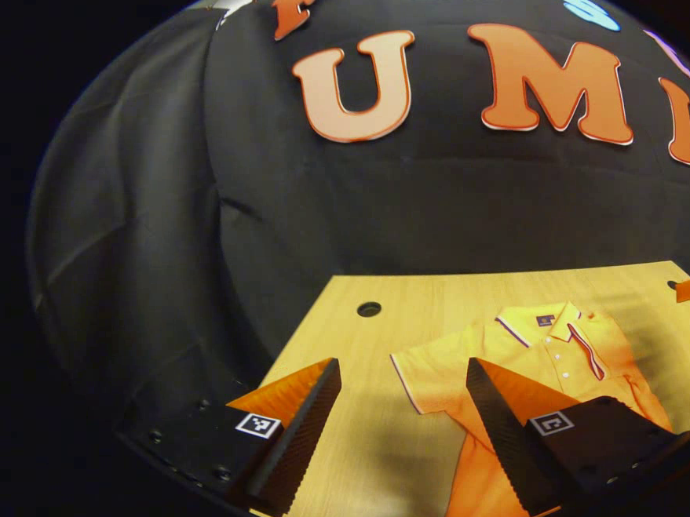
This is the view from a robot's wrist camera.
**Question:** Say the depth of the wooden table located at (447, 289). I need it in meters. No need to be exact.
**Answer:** Looks like 0.56 meters.

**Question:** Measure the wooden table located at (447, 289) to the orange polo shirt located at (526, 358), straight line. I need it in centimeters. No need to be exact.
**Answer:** My estimate is 29 centimeters.

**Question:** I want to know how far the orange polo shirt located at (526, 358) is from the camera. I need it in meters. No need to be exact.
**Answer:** About 0.30 meters from the camera.

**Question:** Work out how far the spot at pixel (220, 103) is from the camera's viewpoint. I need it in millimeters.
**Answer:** Roughly 564 millimeters from the viewpoint.

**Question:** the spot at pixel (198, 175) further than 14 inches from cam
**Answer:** yep

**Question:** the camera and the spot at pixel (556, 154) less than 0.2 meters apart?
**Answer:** nope

